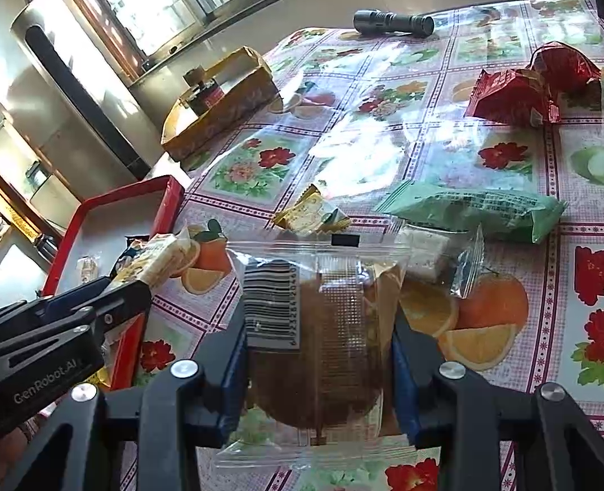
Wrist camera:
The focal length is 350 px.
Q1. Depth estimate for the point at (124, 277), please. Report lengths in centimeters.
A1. 19.5 centimeters or so.

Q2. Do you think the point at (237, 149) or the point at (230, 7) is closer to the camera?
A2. The point at (237, 149) is closer.

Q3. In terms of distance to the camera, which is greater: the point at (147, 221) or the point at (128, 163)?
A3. The point at (128, 163) sits farther back.

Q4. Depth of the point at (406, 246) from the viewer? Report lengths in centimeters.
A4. Roughly 21.3 centimeters from the viewpoint.

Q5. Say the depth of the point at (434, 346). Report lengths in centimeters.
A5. I'd estimate 8.8 centimeters.

